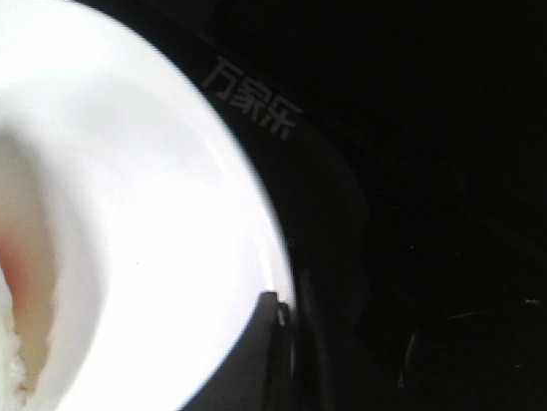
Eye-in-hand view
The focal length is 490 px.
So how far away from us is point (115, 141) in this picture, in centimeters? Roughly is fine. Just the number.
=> 15
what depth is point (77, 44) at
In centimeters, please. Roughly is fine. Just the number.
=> 14
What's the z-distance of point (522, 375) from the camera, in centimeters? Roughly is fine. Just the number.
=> 18
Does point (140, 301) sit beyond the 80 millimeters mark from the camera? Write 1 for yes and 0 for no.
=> 1
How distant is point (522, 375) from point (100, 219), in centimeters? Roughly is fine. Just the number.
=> 16
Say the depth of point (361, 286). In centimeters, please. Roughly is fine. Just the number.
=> 19
